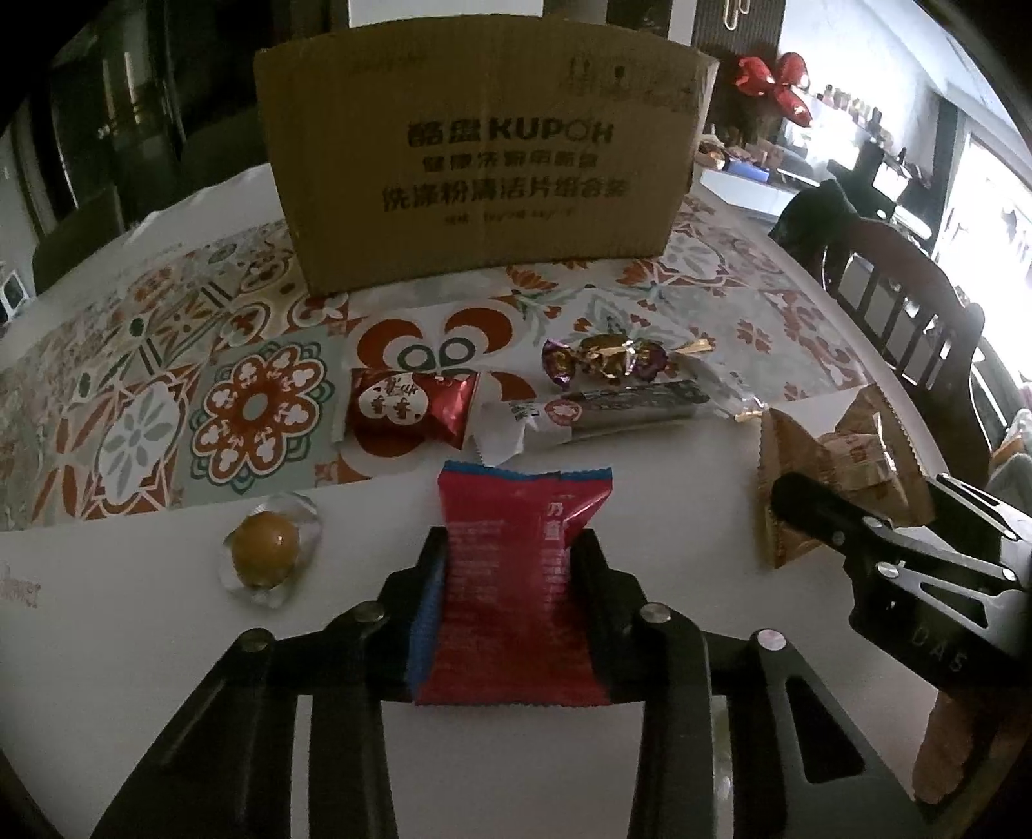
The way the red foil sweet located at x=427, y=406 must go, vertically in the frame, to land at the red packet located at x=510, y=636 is down.
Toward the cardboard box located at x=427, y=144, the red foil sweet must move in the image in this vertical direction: up.
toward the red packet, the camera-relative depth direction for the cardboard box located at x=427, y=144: closer
